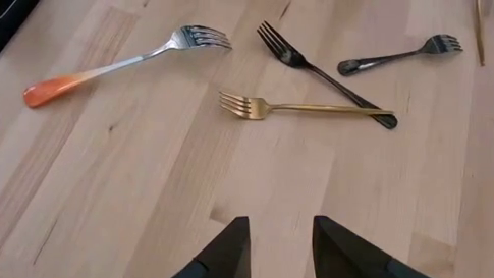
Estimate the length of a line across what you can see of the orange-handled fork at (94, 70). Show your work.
Physical span ≈ 19.4 cm
Opposite edges: (24, 92), (222, 32)
Span in pixels = √((222 − 24)² + (92 − 32)²) = 207 px
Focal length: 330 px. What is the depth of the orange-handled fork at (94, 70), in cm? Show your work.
Distance = focal length × physical span / span in pixels = 330 × 19.4 / 207 = 30.9 cm
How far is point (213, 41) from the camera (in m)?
0.326
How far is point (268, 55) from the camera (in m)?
0.352
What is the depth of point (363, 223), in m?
0.311
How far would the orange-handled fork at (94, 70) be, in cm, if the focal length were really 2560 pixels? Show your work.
Distance = focal length × physical span / span in pixels = 2560 × 19.4 / 207 = 239.9 cm
